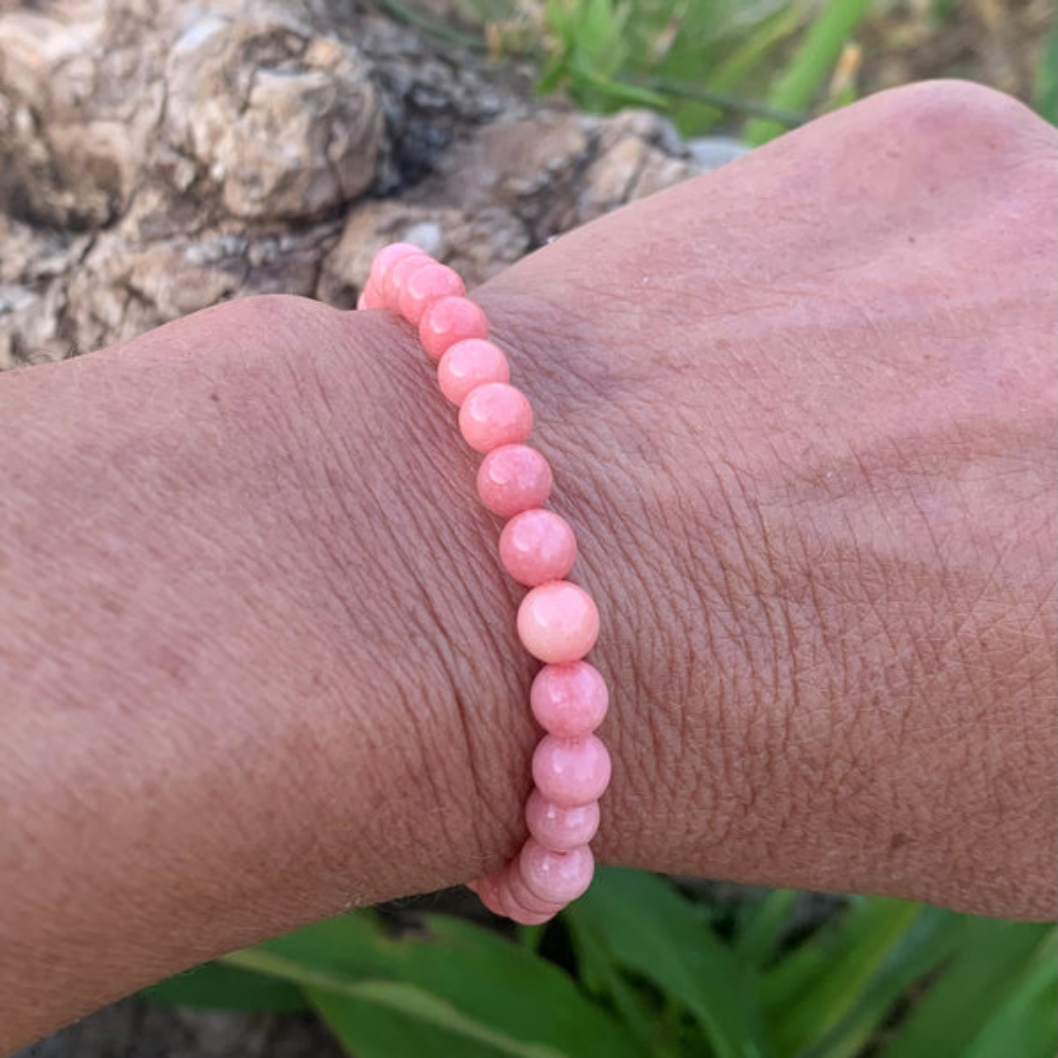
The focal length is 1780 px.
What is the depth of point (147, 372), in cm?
16.2
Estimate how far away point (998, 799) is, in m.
0.17
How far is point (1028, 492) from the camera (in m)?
0.17
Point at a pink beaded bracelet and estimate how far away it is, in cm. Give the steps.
Pixel: (531, 566)
Opposite edges: (409, 244), (584, 889)
Size in pixels = √((584 - 409)² + (889 - 244)²) = 668 px
Real size ≈ 6.1 cm
Depth = focal length · real size / size in pixels = 1780 · 6.1 / 668 = 16.3 cm
